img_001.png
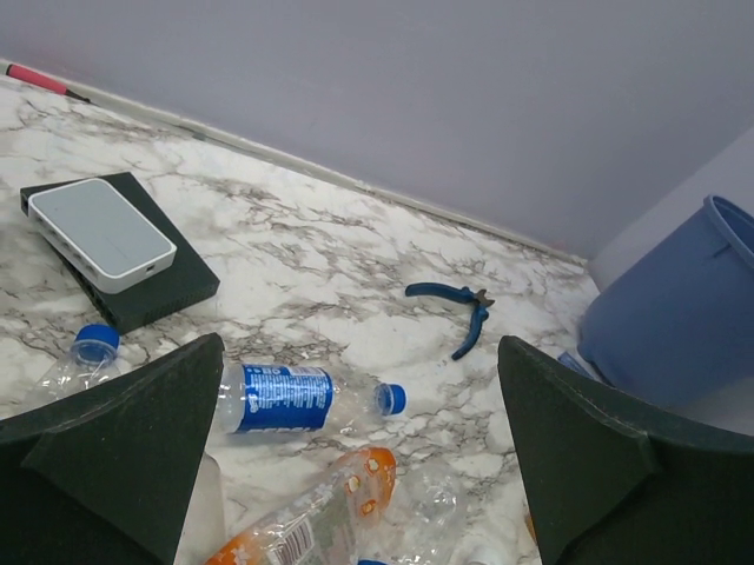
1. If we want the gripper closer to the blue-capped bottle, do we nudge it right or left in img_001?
left
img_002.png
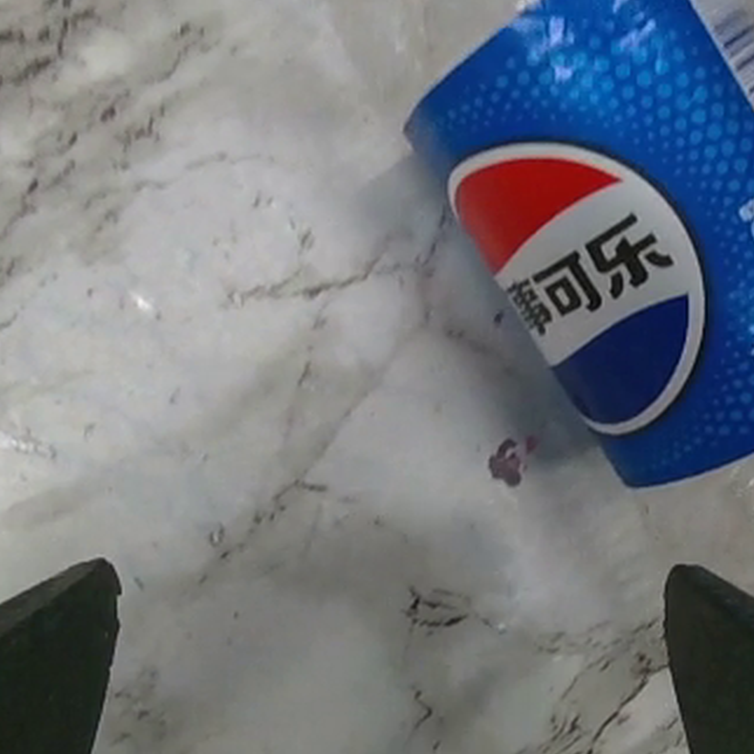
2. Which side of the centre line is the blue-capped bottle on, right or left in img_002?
right
